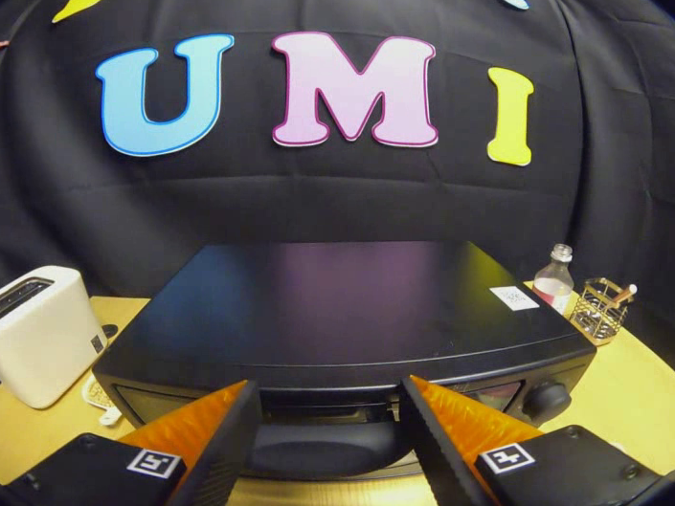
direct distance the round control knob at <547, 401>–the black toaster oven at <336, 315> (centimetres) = 16.3
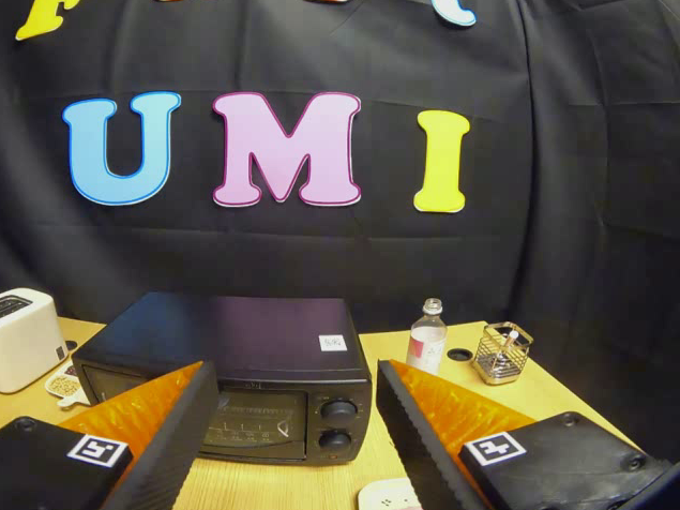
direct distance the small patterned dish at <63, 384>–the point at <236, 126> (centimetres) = 72.0
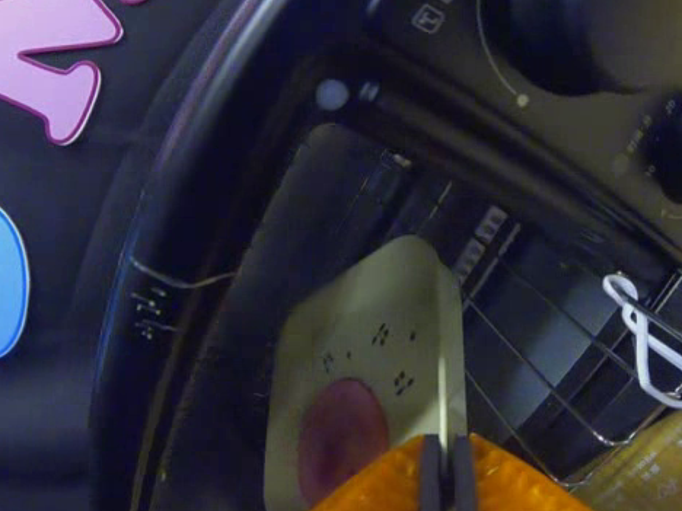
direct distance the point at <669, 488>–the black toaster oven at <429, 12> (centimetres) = 20.3
